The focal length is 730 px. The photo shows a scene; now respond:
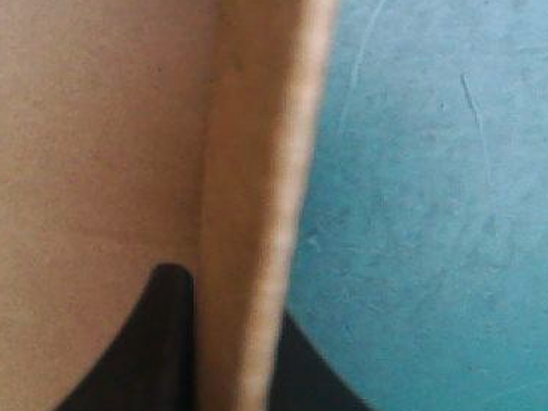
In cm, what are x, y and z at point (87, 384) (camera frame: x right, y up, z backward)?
(-2.1, -2.0, -8.4)

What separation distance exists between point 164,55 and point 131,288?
0.055 metres

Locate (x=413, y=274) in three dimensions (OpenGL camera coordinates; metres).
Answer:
(0.032, -0.016, -0.178)

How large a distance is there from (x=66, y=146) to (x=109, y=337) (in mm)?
46

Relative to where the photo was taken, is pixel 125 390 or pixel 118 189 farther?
pixel 118 189

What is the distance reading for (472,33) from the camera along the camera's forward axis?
0.162 meters

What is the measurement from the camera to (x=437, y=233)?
175 millimetres

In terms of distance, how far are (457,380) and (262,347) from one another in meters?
0.105

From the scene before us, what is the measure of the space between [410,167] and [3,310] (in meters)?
0.099

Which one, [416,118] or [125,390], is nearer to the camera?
[125,390]

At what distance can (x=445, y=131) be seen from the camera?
6.61 inches

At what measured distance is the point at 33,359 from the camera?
17.4 cm

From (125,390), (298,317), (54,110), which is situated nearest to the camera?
(125,390)

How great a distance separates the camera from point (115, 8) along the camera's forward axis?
15.3cm

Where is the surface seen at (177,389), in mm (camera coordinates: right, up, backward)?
(-11, -21, -85)

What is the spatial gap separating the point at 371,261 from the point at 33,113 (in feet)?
0.276

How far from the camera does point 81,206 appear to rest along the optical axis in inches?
6.50

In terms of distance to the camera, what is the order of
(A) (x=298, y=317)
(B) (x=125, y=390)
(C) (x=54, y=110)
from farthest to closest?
(A) (x=298, y=317) → (C) (x=54, y=110) → (B) (x=125, y=390)

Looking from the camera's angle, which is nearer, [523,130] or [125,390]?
[125,390]

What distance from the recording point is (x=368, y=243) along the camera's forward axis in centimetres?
17.5

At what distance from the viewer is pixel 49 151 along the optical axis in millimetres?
161

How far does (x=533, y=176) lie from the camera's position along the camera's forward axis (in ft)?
0.565

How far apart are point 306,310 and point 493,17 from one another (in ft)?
0.256
